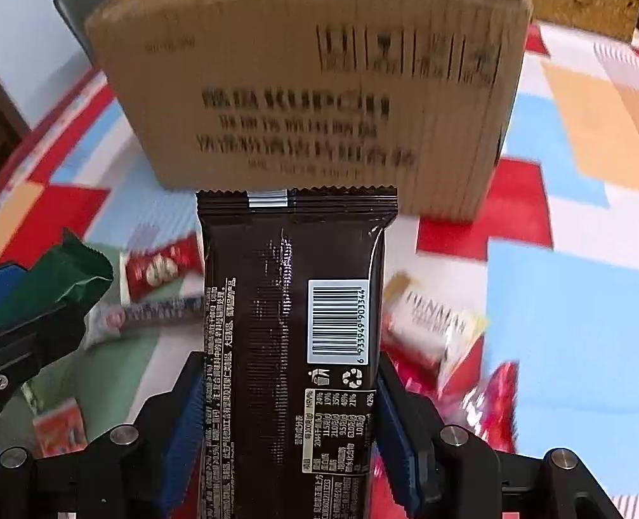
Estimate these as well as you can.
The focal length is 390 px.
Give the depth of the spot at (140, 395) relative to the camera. 0.203m
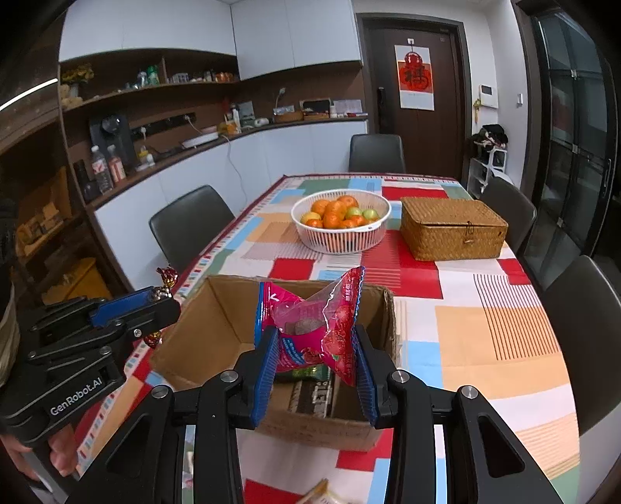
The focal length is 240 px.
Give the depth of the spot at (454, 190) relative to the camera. 0.834m
